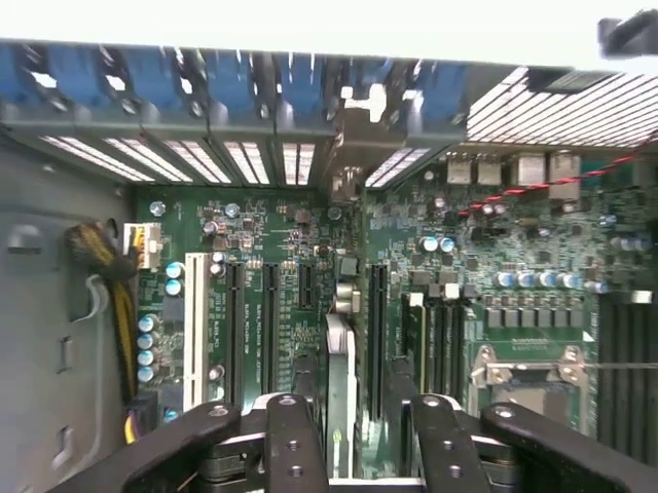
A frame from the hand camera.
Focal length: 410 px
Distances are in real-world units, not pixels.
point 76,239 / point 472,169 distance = 20 centimetres.
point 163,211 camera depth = 23 centimetres.
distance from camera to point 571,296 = 25 centimetres.
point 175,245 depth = 23 centimetres.
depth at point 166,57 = 11 centimetres.
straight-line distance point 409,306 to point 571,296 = 11 centimetres.
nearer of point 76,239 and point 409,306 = Point 76,239.
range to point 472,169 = 23 centimetres.
